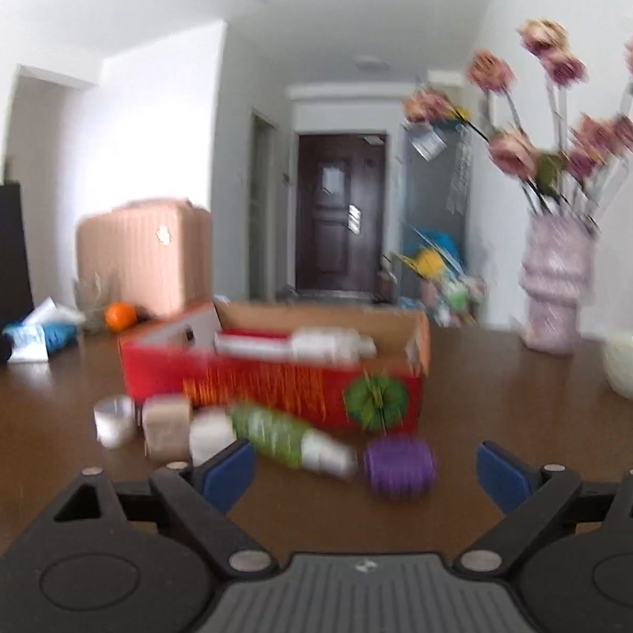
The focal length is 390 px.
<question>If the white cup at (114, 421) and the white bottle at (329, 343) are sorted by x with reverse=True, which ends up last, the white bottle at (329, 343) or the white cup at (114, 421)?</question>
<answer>the white cup</answer>
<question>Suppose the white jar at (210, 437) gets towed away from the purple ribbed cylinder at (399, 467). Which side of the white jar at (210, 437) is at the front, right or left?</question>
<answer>left</answer>
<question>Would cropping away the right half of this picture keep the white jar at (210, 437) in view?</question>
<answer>yes</answer>
